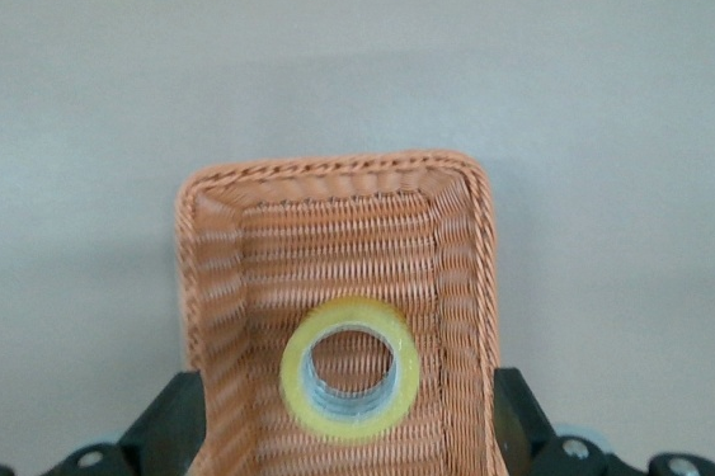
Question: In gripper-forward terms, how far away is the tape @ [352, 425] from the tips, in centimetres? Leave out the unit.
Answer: 22

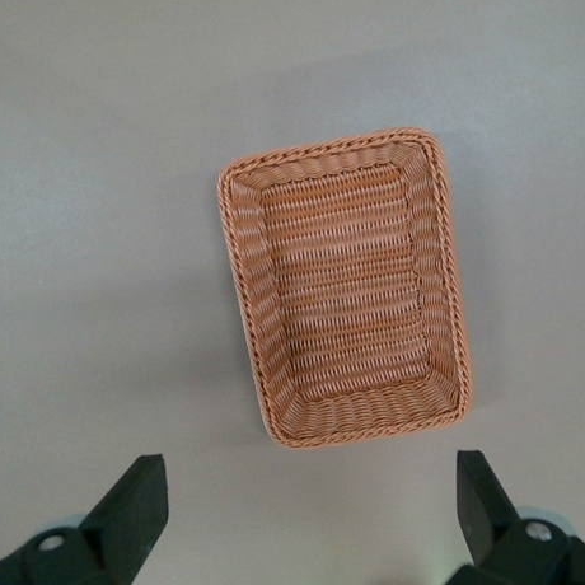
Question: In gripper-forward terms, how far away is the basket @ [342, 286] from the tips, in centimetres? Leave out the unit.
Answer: 44

